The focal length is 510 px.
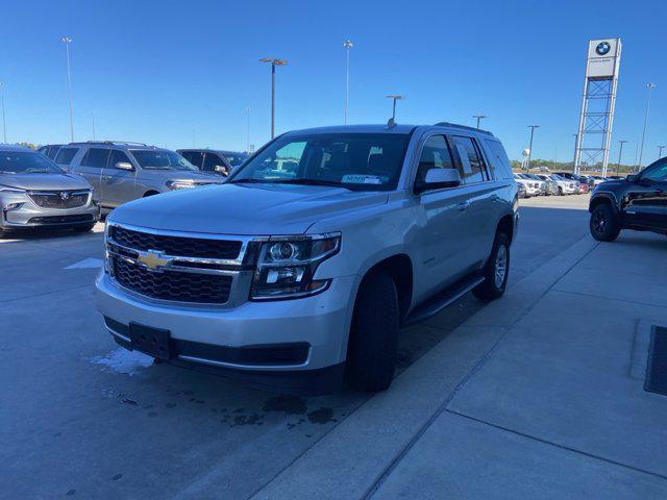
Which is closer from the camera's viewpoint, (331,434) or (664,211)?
(331,434)

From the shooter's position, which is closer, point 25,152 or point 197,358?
point 197,358

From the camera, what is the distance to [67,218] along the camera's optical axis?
31.6 ft

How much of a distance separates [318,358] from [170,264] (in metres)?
0.99

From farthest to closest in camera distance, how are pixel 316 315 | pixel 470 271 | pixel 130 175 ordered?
pixel 130 175
pixel 470 271
pixel 316 315

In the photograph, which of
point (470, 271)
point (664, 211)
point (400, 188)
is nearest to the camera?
point (400, 188)

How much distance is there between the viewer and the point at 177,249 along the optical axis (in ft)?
9.45

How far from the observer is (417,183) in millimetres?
3850

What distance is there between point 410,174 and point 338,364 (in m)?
1.61

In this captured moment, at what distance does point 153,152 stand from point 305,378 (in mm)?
10597

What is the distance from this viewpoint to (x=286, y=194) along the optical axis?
3.46 meters

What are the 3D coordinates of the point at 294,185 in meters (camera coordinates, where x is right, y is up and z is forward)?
(-0.30, 0.49, 3.87)

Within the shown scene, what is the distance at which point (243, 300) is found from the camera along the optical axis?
2764 mm

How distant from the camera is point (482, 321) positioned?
5215 mm

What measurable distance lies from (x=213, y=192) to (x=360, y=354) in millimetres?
1538

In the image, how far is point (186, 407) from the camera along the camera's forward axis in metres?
3.32

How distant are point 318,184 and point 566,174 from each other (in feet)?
176

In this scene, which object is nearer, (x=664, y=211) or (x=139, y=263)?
(x=139, y=263)

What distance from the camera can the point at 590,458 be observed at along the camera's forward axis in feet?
9.13

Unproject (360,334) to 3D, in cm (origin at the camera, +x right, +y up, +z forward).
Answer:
(16, -53, 315)

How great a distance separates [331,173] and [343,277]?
142 centimetres

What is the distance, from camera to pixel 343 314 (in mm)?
2877

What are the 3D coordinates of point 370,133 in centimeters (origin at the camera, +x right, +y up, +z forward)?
(31, 98, 430)
